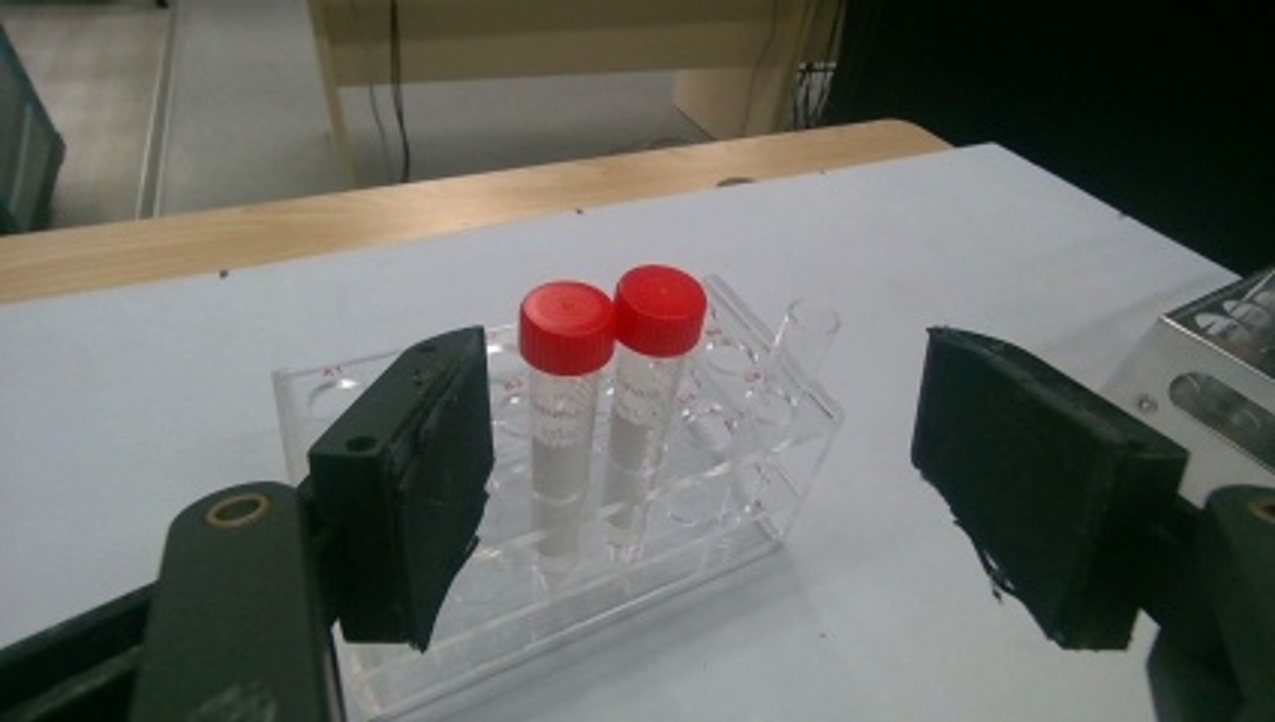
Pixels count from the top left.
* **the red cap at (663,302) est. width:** 0.020 m
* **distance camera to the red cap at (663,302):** 0.145 m
